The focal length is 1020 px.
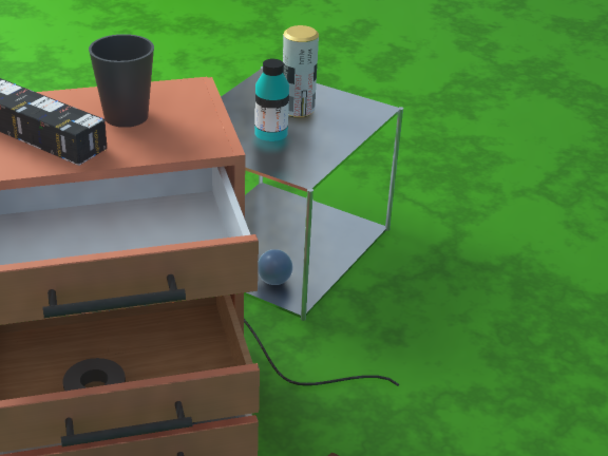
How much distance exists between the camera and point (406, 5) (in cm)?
258.1

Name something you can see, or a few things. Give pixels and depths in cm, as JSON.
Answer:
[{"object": "can", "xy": [301, 69], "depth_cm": 154.7}, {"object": "box", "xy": [36, 119], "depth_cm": 111.4}]

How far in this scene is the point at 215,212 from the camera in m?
1.19

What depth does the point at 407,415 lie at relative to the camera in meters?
1.41

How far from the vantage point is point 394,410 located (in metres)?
1.41

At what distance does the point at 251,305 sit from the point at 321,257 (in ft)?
0.55

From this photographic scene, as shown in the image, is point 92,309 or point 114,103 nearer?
point 92,309

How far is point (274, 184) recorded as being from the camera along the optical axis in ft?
6.16

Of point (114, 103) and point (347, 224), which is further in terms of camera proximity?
point (347, 224)

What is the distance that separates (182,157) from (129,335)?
25.3 cm

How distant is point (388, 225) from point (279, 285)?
25.2cm

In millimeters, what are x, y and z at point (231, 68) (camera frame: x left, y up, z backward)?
(160, 354, -2261)

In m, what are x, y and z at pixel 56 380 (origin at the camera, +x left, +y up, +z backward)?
(0.290, -0.178, -1.176)

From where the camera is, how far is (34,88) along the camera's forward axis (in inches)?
84.64

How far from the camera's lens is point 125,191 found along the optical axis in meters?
1.19

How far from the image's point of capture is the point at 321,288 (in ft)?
5.31

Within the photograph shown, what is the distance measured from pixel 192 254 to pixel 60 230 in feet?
0.67
